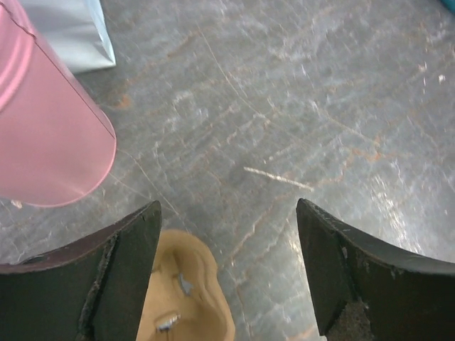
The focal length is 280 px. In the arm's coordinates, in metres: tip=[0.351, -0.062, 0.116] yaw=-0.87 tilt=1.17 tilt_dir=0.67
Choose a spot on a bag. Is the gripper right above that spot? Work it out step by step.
Bag: at (72, 25)
Where the gripper would land: (221, 226)
Gap right in the image ≈ -0.121 m
Gap up in the image ≈ 0.147 m
Image right, in the arm's axes = (cos(yaw), sin(yaw)) = (cos(-0.87), sin(-0.87)) = (0.645, -0.764)
Image up, in the arm's axes = (-sin(yaw), cos(yaw)) = (0.764, 0.645)
Move = gap right × image right + gap up × image up = -0.121 × (0.645, -0.764) + 0.147 × (0.764, 0.645) = (0.034, 0.187) m
Goal = tip + move = (0.351, -0.062) + (0.034, 0.187) = (0.385, 0.125) m
Distance to move = √(0.034² + 0.187²) = 0.190 m
Lined up (within 0.02 m)? 0.190 ≥ 0.02, so no
